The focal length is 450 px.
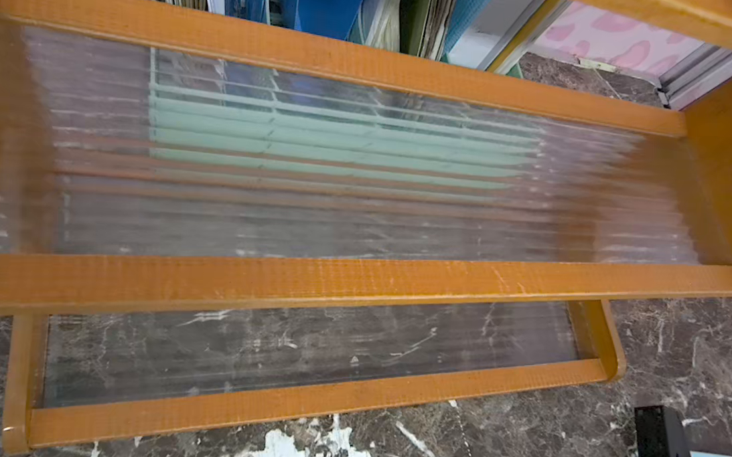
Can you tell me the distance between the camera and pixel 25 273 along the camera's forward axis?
6.13 inches

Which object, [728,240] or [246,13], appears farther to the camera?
[728,240]

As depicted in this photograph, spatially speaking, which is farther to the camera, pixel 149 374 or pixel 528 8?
pixel 528 8

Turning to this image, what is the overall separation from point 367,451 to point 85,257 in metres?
0.255

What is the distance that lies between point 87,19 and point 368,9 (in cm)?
20.9

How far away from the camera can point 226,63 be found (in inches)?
9.04

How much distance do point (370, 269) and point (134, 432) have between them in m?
0.180

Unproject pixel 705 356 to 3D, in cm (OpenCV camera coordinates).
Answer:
(39.8, 14.4, 54.8)

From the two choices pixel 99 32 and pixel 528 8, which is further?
pixel 528 8

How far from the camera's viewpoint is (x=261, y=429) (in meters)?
0.314

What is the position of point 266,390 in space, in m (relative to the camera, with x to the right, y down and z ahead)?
(-0.071, 0.107, 0.305)

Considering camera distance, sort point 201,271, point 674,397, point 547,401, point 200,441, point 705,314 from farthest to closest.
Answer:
point 705,314 > point 674,397 > point 547,401 > point 200,441 > point 201,271

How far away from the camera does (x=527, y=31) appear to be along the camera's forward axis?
0.406 m

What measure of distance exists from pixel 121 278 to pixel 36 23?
116mm

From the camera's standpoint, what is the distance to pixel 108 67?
204 mm

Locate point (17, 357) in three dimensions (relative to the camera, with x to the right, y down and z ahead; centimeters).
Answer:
(-19.6, 6.8, 23.6)

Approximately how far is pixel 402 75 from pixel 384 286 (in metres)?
0.125

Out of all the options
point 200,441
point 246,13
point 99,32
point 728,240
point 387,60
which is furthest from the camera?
point 728,240

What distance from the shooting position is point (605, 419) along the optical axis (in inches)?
17.77

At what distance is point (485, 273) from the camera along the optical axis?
0.802 feet

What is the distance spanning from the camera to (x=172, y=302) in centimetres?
17.7

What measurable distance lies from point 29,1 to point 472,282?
24.1cm

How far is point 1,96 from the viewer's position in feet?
0.586
